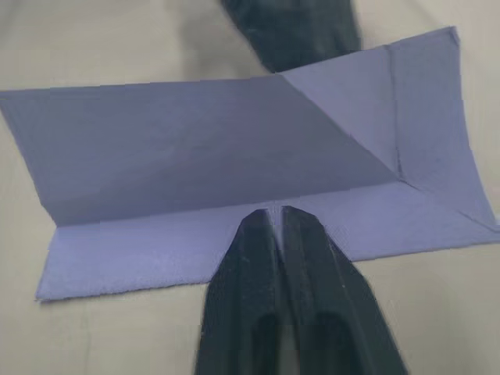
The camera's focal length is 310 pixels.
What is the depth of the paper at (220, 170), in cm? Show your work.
Real size: about 15.1 cm
Opposite edges: (40, 196), (466, 135)
Apparent size = sqrt((466 - 40)^2 + (196 - 135)^2) = 430 px
Depth = focal length * real size / apparent size = 310 * 15.1 / 430 = 10.9 cm
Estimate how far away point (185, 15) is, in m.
0.161
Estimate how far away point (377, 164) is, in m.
0.112
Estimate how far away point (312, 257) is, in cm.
6.9
